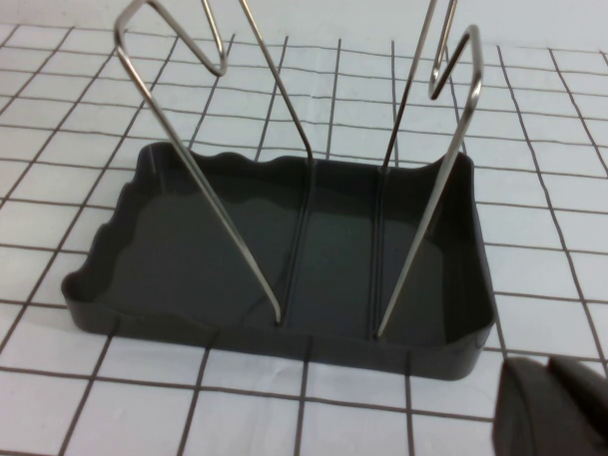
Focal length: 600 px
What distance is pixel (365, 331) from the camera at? ~31.5 cm
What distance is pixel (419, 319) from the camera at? ~32.3 cm
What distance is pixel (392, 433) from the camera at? ~27.6 cm
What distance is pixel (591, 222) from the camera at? ~39.8 cm
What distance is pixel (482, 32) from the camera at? ~56.5 cm
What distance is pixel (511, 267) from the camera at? ~36.2 cm
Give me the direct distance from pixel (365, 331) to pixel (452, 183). ~12.9 cm
